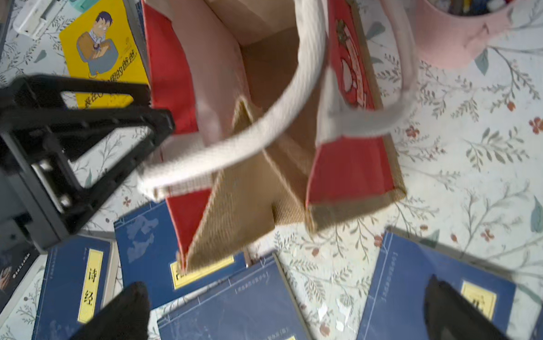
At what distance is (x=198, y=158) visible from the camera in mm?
175

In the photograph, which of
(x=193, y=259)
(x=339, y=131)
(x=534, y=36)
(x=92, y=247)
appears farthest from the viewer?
(x=92, y=247)

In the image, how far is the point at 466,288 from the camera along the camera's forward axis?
0.33 meters

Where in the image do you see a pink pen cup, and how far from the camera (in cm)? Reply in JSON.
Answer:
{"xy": [462, 30], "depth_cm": 25.9}

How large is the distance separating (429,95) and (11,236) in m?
0.39

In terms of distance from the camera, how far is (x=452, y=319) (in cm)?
8.3

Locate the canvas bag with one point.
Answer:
(265,55)

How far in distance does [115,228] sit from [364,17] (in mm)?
455

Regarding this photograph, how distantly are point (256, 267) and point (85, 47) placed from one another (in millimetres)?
453

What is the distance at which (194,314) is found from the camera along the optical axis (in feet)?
1.43

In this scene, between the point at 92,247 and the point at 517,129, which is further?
the point at 92,247

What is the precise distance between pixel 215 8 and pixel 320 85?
0.20 m

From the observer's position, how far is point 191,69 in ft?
0.84

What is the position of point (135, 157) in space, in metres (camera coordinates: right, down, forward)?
(-0.081, -0.008, 0.194)

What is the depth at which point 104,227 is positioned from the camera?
0.51 meters

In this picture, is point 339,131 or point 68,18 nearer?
point 339,131

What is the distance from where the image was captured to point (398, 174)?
36.3 centimetres

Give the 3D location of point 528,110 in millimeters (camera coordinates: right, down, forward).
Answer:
(292, -62, 324)

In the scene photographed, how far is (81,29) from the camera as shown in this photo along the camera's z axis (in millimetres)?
547
